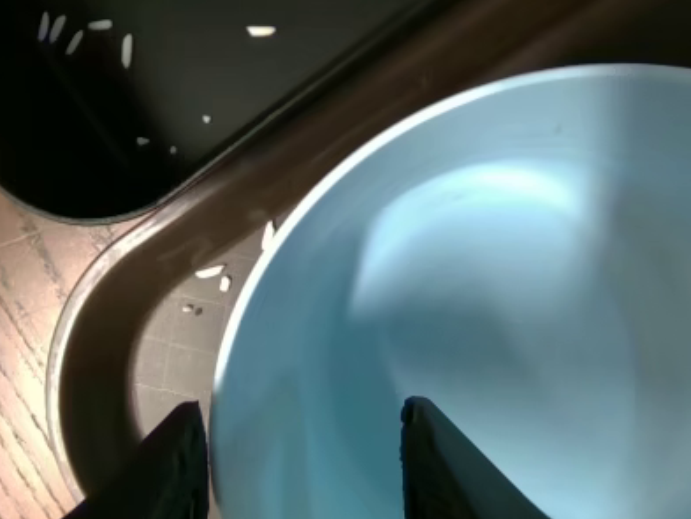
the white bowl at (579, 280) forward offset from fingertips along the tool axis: 4 cm
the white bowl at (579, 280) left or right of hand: Right
